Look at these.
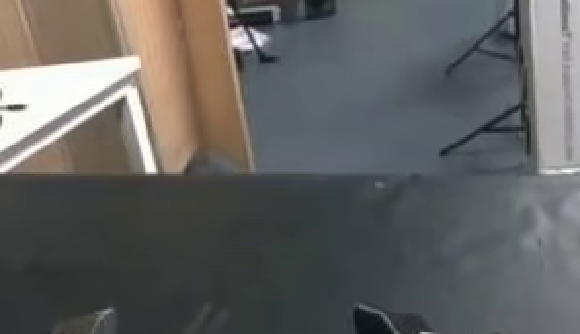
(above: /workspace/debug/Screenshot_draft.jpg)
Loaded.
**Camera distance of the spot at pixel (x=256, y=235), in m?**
0.56 m

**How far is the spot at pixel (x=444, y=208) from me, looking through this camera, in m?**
0.56 m

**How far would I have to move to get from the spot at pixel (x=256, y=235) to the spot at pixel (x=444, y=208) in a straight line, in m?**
0.16 m

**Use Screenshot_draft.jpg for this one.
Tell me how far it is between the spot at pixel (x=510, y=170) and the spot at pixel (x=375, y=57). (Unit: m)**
1.74 m

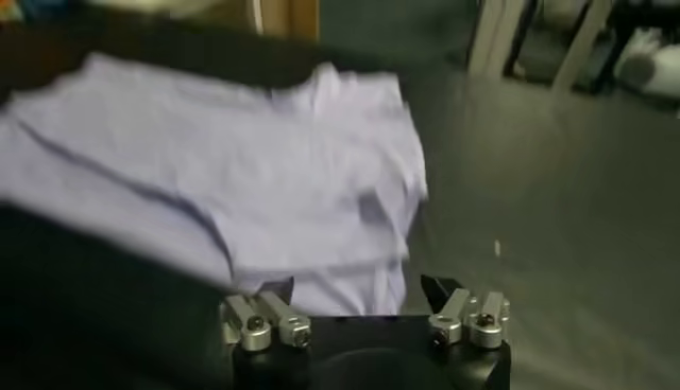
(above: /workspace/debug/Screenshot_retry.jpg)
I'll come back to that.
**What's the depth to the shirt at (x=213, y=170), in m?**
0.31 m

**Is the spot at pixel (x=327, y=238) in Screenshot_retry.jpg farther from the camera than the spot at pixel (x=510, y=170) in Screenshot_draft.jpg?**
No

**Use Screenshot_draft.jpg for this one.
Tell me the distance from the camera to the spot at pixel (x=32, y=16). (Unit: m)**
2.21 m

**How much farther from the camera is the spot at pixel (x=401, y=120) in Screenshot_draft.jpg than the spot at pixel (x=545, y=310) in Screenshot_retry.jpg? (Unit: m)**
2.71 m

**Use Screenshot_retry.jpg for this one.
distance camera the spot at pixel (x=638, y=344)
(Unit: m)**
0.24 m

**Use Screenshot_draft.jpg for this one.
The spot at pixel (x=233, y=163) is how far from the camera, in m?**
2.64 m

